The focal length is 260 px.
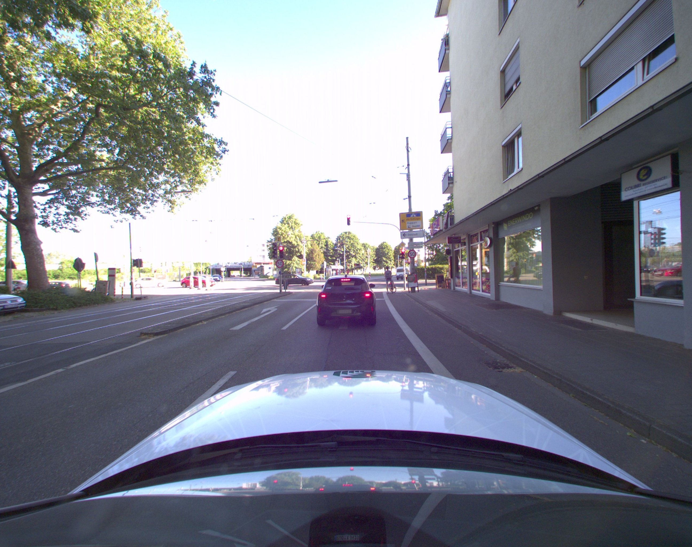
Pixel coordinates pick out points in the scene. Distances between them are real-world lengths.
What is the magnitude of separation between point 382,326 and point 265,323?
11.5 feet

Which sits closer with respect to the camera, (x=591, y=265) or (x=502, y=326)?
(x=502, y=326)

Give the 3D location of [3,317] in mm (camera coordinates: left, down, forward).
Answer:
(15249, 1973, 11371)

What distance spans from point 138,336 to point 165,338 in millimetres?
745

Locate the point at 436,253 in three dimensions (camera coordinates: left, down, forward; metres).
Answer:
(-13.67, -2.93, 41.29)

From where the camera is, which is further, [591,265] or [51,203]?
[51,203]

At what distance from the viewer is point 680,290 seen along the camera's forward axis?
4.04 m

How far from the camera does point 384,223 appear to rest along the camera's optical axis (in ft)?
68.4

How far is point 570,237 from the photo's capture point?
22.9ft

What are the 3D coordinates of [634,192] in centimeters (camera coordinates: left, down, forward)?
(-517, -143, 472)

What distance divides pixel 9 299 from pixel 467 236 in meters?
21.7

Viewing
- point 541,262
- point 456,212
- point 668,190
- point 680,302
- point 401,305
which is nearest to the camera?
point 680,302

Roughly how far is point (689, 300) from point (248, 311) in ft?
37.4

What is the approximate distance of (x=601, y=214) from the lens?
7.12 m

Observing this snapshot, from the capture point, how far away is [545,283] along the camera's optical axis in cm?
731

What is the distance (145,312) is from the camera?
1092cm

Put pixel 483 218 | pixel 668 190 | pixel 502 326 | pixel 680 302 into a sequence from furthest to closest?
pixel 483 218 > pixel 502 326 > pixel 668 190 > pixel 680 302

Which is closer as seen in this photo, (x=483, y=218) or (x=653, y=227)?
(x=653, y=227)

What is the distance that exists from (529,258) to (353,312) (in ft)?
23.0

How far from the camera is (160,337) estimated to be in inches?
246

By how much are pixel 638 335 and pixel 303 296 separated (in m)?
14.0

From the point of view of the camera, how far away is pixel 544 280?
7.37 metres

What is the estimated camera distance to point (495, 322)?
21.8ft
